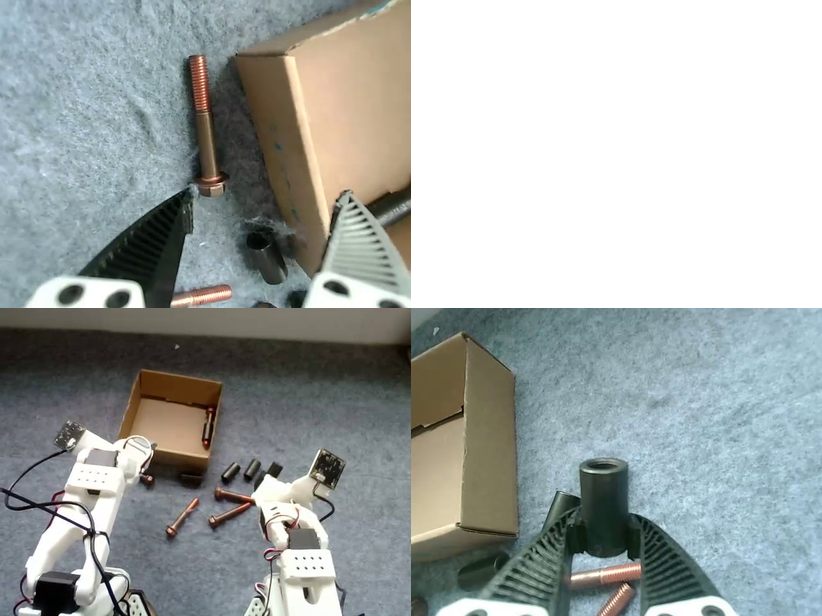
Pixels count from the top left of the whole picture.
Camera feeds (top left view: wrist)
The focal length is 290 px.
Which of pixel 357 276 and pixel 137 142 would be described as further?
pixel 137 142

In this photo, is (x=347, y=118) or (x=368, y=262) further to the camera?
(x=347, y=118)

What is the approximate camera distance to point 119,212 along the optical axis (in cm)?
16.3

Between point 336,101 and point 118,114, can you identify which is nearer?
point 118,114

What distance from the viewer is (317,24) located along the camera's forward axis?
13.8 cm

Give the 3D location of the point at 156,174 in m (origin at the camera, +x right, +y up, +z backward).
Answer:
(-0.027, -0.012, -0.163)

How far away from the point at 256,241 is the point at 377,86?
0.125 metres

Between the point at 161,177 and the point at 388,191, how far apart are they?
0.169 metres

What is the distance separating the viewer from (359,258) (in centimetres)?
7.7

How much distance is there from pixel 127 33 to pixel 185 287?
15.6 centimetres

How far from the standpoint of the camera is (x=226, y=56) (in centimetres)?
15.5

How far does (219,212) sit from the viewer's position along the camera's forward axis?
0.181 meters

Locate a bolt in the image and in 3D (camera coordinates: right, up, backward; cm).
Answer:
(205, 128), at (0.0, 1.3, -15.5)

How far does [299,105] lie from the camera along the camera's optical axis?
114 millimetres

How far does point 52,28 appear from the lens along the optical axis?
0.130 meters

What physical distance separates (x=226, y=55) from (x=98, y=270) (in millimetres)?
120

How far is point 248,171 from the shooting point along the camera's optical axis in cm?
17.9

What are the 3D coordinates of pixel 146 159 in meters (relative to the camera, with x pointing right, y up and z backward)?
(-0.032, -0.004, -0.159)
